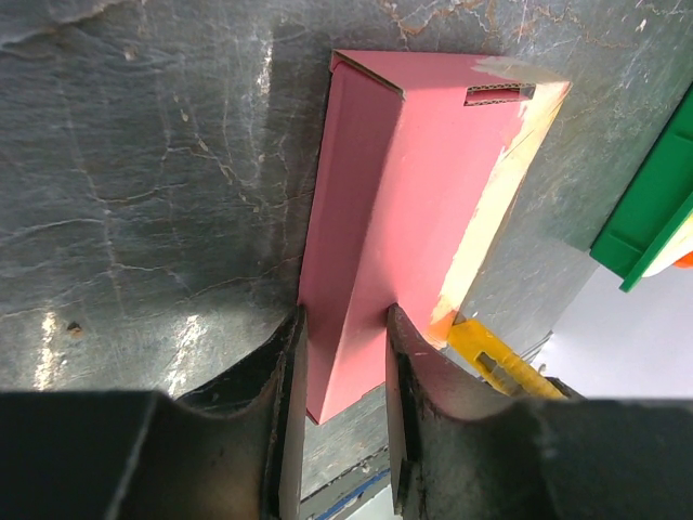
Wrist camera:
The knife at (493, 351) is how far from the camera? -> About 7.3 inches
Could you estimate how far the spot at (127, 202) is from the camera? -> About 3.4 inches
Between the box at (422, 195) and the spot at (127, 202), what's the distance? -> About 2.8 inches
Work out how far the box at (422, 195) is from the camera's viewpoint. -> About 4.5 inches
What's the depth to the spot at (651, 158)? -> About 16.5 inches
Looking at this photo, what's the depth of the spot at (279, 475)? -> About 2.9 inches
